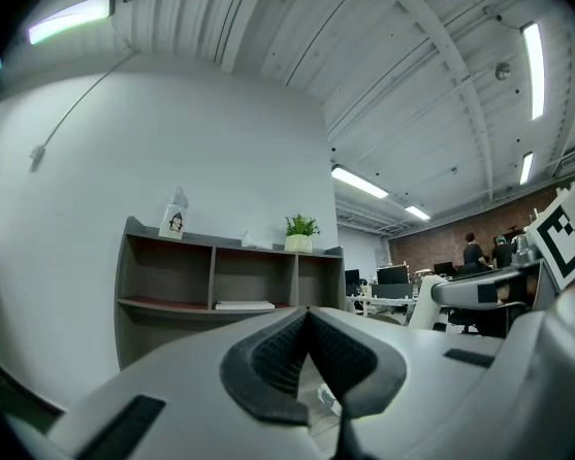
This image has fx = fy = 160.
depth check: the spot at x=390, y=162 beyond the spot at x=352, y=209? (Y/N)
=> N.
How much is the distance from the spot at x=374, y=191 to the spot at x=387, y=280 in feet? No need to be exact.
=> 5 feet.
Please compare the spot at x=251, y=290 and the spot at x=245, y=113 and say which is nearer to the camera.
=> The spot at x=251, y=290.
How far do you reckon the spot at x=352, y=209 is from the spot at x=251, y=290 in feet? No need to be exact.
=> 11 feet.
